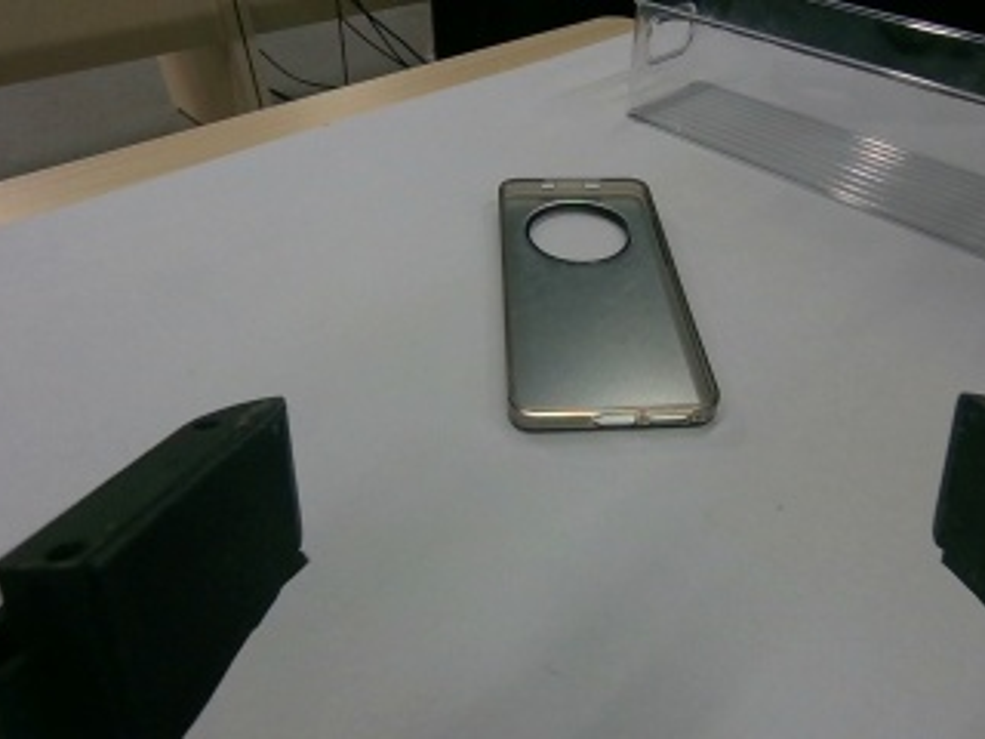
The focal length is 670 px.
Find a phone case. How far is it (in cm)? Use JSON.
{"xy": [611, 371], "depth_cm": 27.2}
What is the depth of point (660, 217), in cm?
36.4
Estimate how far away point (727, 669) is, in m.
0.186
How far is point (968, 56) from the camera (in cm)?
37.3
